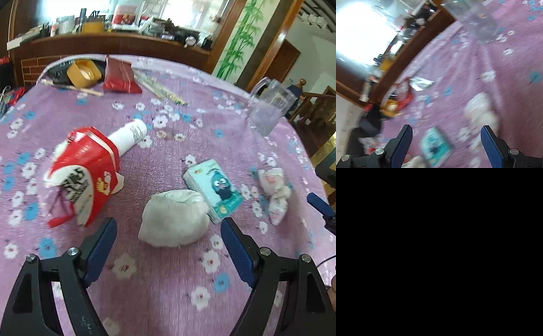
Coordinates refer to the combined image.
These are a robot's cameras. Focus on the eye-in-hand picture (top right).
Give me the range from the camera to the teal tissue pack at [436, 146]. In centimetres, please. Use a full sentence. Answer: Measured from the camera, the teal tissue pack at [436, 146] is 22.5 centimetres away.
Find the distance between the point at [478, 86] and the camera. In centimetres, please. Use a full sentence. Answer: The range from the camera to the point at [478, 86] is 25.2 centimetres.
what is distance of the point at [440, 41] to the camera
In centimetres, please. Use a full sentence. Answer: The camera is separated from the point at [440, 41] by 51.8 centimetres.
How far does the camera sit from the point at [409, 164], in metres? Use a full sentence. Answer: From the viewpoint of this photo, the point at [409, 164] is 0.218 metres away.
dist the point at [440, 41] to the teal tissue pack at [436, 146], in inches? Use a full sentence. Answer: Measured point to point, the point at [440, 41] and the teal tissue pack at [436, 146] are 16.6 inches apart.
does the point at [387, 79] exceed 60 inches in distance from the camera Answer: no
